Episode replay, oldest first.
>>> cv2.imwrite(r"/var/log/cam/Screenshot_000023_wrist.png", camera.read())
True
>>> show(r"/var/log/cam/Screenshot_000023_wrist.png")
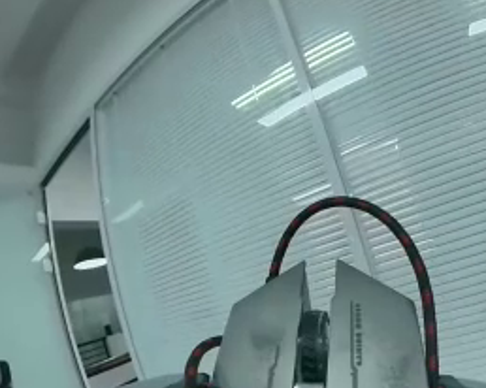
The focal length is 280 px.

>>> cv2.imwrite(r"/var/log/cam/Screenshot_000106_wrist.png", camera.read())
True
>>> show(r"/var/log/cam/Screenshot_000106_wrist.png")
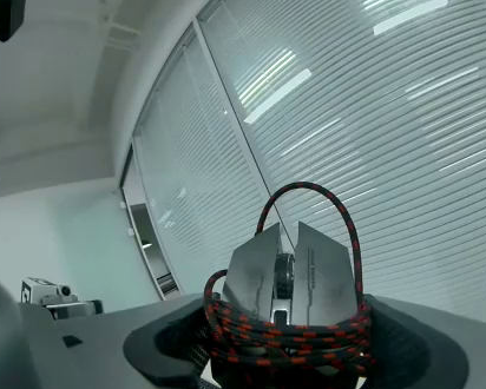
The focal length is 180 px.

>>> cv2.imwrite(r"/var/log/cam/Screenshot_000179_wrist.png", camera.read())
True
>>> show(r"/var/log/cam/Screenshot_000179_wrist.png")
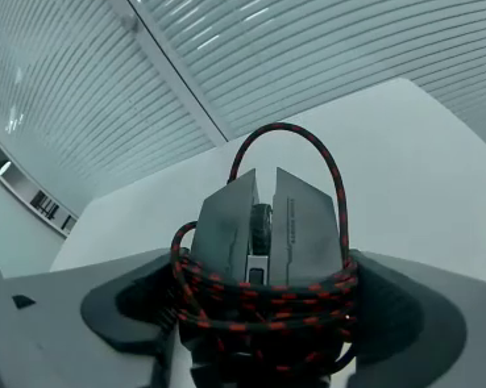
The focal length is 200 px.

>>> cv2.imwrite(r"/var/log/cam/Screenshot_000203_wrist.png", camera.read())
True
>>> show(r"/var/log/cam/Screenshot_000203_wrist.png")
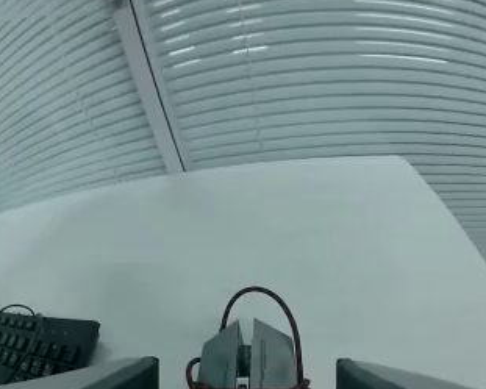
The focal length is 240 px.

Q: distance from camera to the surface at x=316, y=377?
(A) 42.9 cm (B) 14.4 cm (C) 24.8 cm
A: (B) 14.4 cm
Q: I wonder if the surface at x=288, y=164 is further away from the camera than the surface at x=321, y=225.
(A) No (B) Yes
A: (B) Yes
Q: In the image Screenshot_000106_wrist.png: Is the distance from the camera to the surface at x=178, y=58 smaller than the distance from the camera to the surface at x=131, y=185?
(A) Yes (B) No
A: (A) Yes
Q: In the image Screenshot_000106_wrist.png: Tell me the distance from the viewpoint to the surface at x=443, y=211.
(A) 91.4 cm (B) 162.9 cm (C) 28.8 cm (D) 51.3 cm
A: (C) 28.8 cm
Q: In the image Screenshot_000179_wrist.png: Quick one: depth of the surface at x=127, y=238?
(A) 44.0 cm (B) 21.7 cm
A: (A) 44.0 cm
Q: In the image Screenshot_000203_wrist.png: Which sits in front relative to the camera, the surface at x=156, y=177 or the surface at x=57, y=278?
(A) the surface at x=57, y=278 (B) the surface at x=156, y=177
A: (A) the surface at x=57, y=278
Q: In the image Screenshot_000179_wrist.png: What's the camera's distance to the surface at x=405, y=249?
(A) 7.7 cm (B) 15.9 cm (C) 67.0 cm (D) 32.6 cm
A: (B) 15.9 cm
